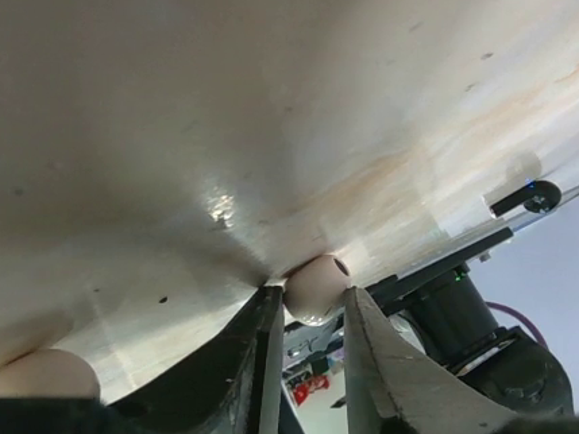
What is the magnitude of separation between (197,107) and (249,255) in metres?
0.062

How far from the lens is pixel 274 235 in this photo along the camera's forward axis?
0.102 metres

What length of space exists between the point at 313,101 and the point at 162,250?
31mm

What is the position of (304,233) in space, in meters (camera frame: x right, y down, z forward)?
(0.003, 0.003, 0.115)

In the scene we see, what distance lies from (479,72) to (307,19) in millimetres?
40

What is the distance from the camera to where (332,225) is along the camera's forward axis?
121 mm

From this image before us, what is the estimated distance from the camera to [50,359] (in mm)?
90

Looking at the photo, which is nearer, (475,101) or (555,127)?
(475,101)

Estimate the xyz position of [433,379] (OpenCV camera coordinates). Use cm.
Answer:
(2.2, 2.4, 8.6)

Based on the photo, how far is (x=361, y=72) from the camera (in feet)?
0.188

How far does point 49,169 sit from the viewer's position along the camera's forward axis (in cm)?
4.5

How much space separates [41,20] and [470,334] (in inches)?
18.13

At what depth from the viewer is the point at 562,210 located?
2.259ft

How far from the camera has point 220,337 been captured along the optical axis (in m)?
0.105

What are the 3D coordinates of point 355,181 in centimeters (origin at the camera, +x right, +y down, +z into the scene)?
(1.1, -0.6, 9.6)

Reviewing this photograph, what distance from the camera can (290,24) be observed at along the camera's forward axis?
0.043 metres

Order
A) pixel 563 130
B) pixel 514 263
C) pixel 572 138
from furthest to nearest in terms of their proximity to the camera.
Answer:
pixel 514 263 > pixel 572 138 > pixel 563 130

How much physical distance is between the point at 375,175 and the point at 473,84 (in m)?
0.026

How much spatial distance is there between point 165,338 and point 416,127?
0.298ft

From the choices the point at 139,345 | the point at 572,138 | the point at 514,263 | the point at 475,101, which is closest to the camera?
the point at 475,101

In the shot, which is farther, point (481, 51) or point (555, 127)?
point (555, 127)

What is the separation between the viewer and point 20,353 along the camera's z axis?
89 millimetres

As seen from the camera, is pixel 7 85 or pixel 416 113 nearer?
pixel 7 85
